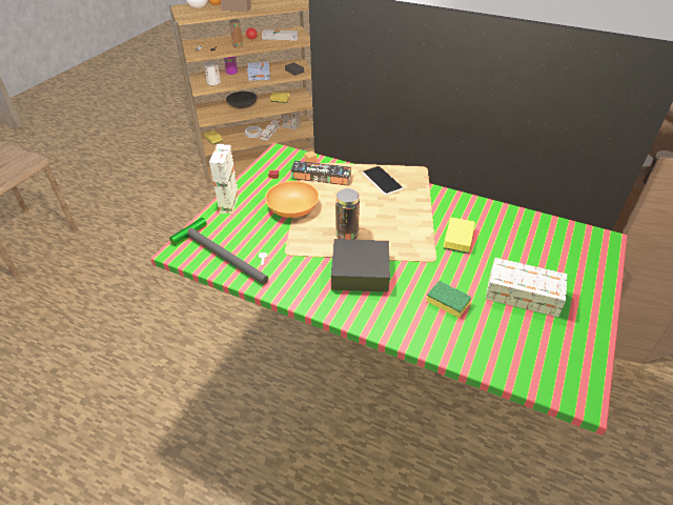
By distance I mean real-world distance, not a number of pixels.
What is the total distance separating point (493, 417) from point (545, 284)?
100.0 centimetres

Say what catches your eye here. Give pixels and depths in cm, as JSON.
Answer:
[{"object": "box", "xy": [527, 287], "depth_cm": 121.4}, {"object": "phone", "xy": [382, 180], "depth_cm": 161.3}, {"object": "jar", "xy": [347, 214], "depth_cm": 134.8}, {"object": "sponge", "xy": [459, 236], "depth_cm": 139.0}]

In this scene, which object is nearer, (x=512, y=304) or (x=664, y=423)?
(x=512, y=304)

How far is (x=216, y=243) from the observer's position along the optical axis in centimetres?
138.4

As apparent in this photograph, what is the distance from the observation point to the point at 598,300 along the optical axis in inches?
49.77

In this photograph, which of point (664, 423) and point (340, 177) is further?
point (664, 423)

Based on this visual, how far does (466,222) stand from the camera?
1431mm

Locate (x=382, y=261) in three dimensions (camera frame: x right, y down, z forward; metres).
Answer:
(0.113, 0.022, 1.287)

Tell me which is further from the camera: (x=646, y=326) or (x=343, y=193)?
(x=646, y=326)

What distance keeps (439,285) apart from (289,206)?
511mm

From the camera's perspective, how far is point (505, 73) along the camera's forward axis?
1617 mm

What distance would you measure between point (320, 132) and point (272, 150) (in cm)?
37.3

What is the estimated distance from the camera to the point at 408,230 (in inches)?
57.10

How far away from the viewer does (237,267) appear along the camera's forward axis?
1336 mm

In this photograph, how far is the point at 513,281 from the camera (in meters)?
1.23

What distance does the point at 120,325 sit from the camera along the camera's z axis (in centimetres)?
237.5

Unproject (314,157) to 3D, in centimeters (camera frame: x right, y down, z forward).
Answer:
(-6.9, -30.7, 168.2)

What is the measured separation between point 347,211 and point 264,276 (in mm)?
268
